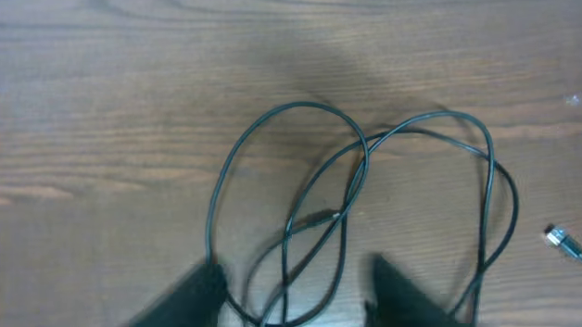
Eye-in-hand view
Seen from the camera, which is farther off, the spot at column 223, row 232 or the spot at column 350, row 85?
The spot at column 350, row 85.

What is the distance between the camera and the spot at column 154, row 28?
0.369 metres.

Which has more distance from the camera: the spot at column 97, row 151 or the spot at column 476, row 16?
The spot at column 476, row 16.

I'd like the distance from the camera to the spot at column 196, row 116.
0.333 metres.

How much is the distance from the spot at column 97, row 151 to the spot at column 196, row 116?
0.109 metres.

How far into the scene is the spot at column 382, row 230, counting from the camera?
0.296 metres.

